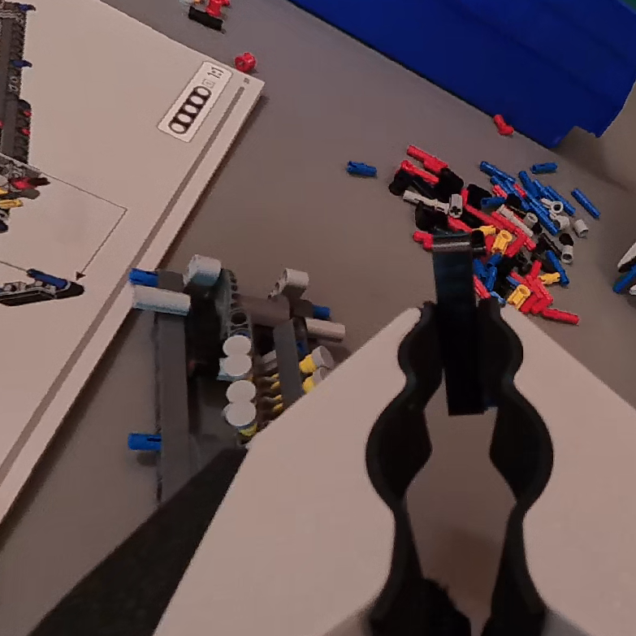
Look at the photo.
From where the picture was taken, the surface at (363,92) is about 39.6 centimetres away.
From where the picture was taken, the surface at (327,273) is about 28.9 centimetres away.
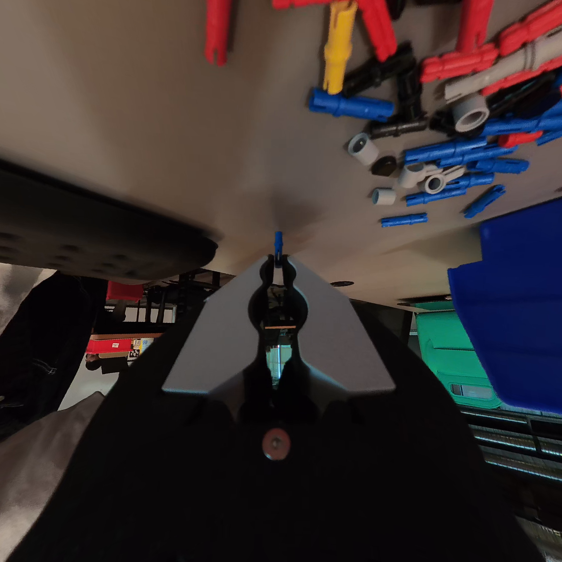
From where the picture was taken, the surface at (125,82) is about 6.2 centimetres away.
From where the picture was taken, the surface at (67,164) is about 9.1 centimetres away.
